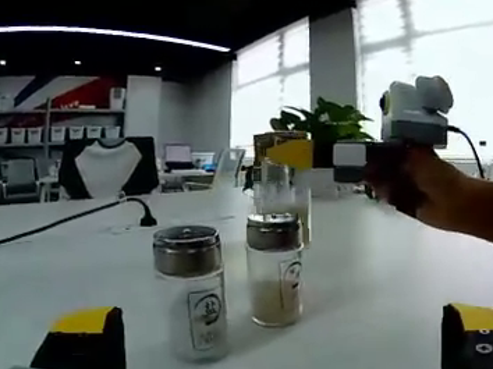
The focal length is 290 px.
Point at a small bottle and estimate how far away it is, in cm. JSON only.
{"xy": [273, 233], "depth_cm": 21.5}
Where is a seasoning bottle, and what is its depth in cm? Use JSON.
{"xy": [187, 249], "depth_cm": 16.0}
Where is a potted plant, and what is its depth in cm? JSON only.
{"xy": [333, 121], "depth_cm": 103.0}
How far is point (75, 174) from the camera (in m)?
1.02
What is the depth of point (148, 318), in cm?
21.4
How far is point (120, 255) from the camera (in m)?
0.37
